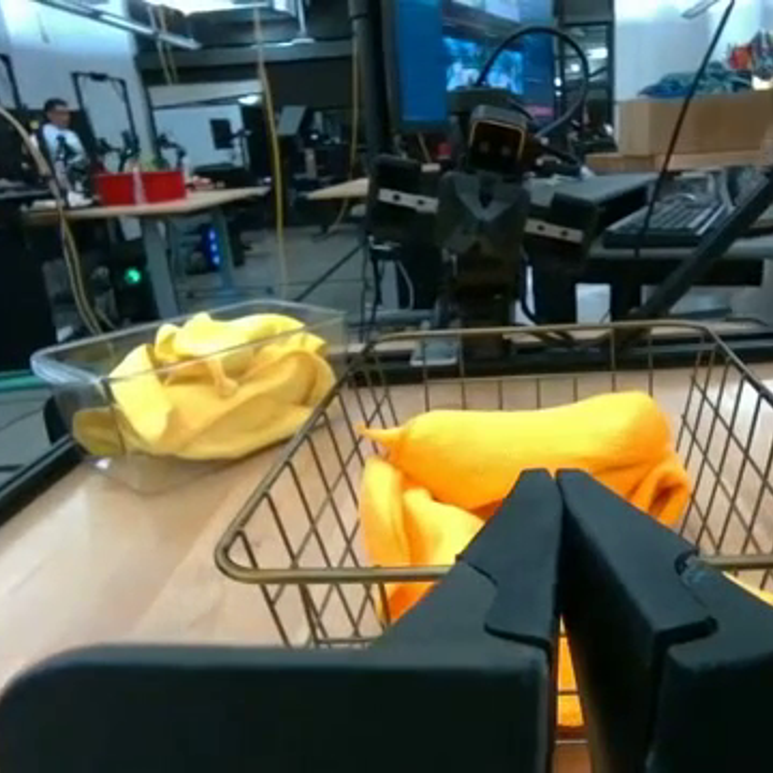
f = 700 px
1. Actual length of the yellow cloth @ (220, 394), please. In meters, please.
about 0.190 meters
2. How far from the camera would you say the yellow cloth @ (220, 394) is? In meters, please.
about 0.588 meters
